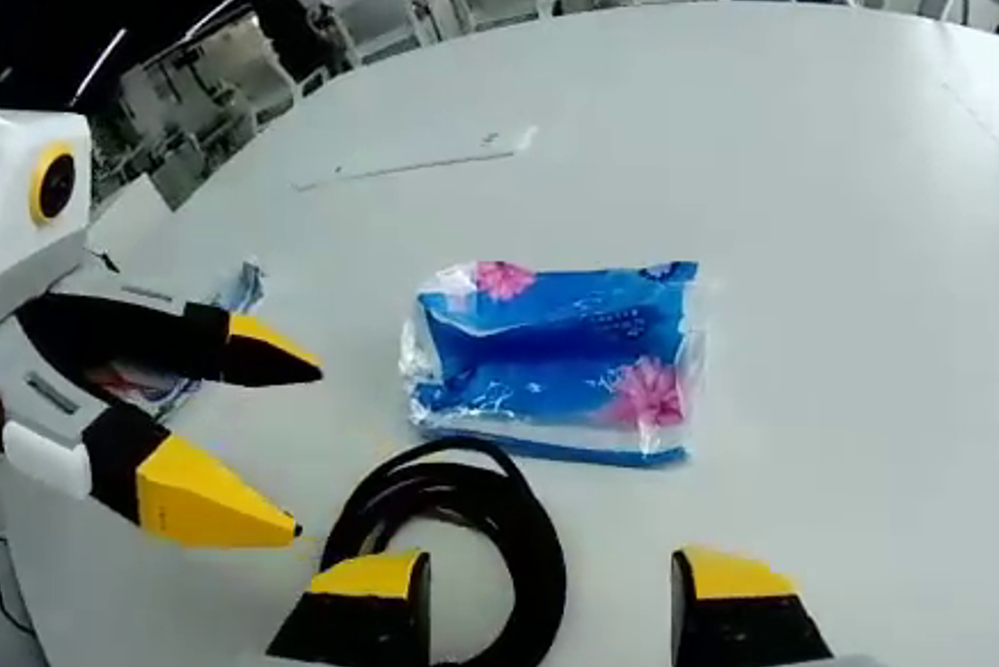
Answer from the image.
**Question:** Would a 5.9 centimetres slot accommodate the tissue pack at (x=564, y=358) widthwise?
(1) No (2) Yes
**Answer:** 1

